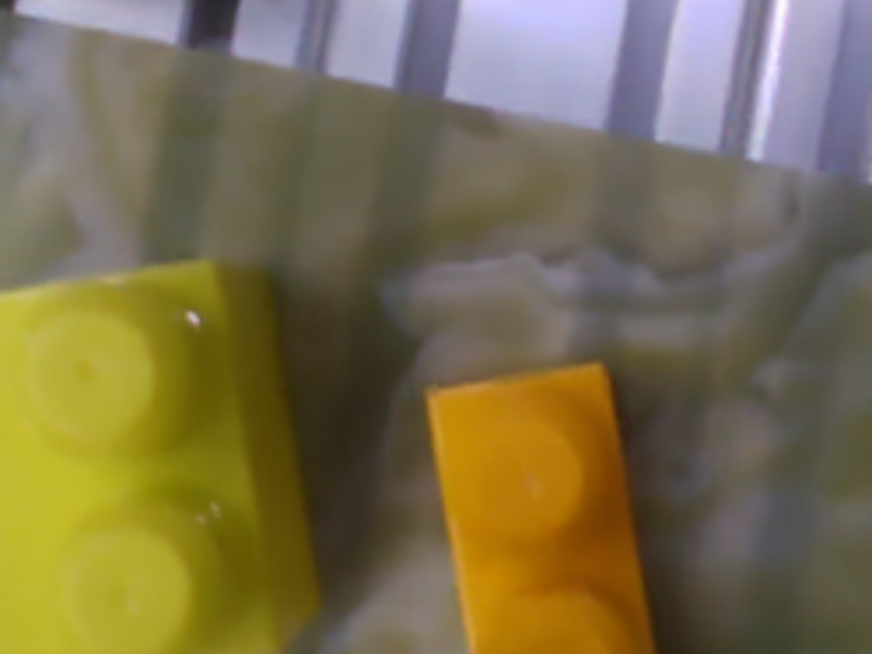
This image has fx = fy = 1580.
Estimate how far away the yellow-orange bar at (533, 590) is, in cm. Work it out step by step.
Physical span ~ 3.0 cm
Opposite edges: (464, 602), (640, 572)
Span in the image = sqrt((640 - 464)**2 + (602 - 572)**2) = 179 px
Distance = focal length * physical span / span in the image = 1580 * 3.0 / 179 = 26.5 cm
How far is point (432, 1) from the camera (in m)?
0.292
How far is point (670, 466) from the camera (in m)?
0.288
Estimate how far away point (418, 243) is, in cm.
28.9
